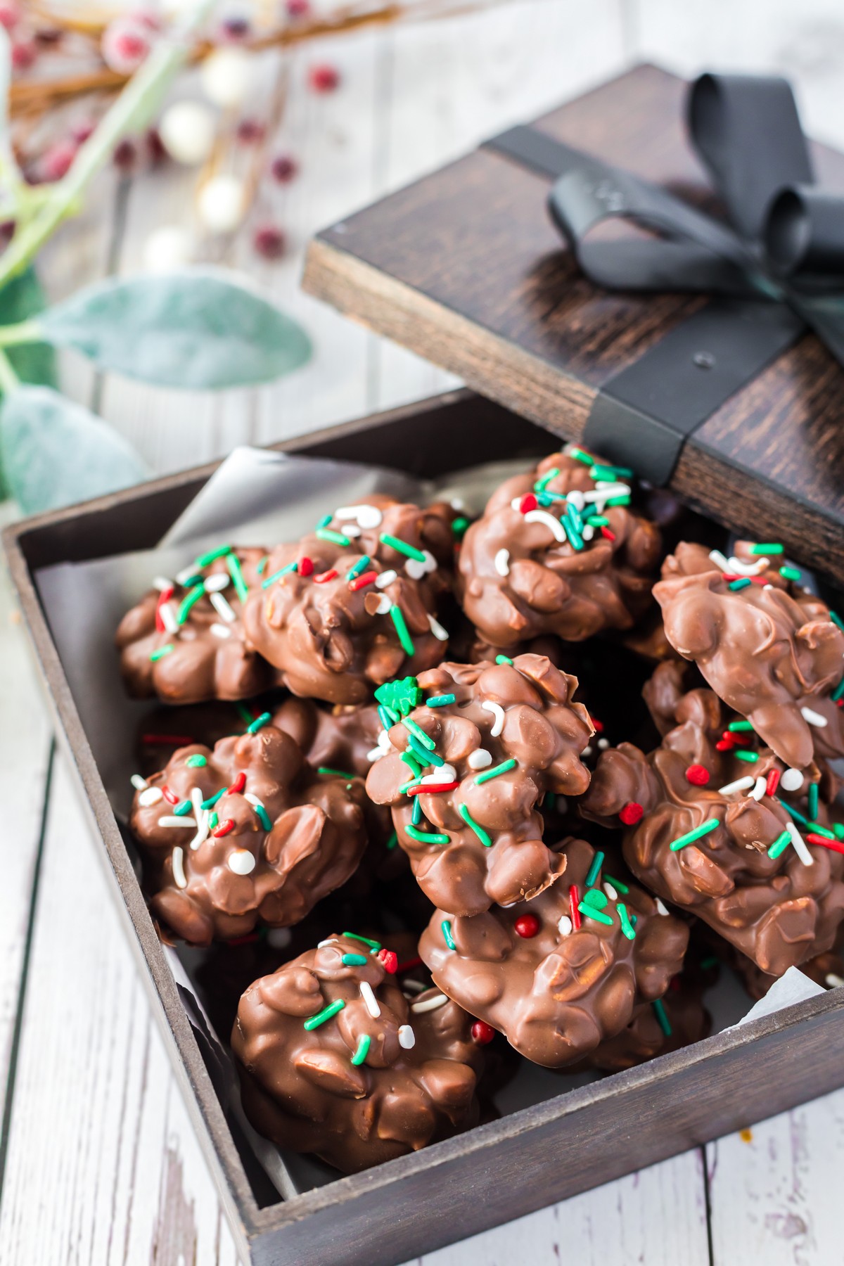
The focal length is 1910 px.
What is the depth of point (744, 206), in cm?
42.8
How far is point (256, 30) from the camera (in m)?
0.593
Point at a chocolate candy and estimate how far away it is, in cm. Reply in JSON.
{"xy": [558, 961], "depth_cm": 32.3}
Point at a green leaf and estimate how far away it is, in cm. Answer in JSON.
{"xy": [180, 329], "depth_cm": 46.9}
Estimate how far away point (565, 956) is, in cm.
32.4
